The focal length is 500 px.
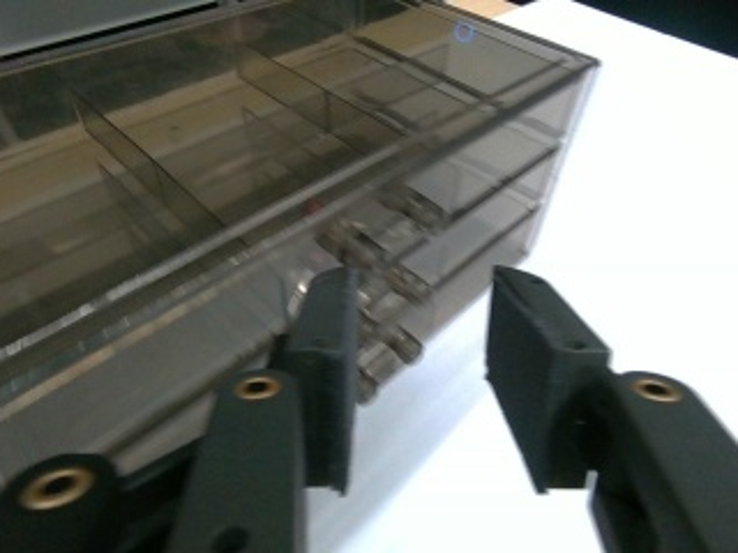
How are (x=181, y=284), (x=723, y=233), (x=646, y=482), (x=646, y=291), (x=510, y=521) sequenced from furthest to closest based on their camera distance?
(x=723, y=233), (x=646, y=291), (x=510, y=521), (x=181, y=284), (x=646, y=482)

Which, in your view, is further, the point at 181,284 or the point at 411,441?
the point at 411,441

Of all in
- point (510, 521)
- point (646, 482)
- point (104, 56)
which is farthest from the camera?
point (104, 56)

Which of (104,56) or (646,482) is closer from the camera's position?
(646,482)

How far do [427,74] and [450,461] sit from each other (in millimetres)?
176

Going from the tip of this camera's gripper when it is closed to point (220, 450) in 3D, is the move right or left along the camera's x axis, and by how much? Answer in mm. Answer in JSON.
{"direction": "left", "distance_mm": 30}

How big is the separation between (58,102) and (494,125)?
0.543ft

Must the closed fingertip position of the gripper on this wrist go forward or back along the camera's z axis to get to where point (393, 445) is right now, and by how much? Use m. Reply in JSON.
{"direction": "forward", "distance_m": 0.081}

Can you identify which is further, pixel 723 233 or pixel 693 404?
pixel 723 233

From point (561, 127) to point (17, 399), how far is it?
204mm

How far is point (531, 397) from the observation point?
0.263 feet

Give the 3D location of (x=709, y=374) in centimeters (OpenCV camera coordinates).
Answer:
(15.4, 4.5, 22.2)

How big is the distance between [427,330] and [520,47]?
0.410 feet

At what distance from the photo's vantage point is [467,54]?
0.223 m

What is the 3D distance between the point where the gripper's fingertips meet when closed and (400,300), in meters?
0.062

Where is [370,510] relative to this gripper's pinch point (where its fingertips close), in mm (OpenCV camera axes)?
(-12, 76, 64)

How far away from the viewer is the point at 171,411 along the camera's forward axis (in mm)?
104

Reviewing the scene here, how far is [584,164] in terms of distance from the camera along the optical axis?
331mm

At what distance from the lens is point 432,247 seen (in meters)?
0.180

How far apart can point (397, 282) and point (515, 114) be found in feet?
0.221

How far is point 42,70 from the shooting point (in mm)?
187

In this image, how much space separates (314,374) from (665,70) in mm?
484

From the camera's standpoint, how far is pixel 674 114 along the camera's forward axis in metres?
0.380

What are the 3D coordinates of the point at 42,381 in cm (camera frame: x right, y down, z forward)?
(-6.0, 1.9, 9.3)

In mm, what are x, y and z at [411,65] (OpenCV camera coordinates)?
(21, -104, 246)

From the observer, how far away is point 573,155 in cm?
33.8

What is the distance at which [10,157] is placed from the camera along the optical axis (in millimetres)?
194
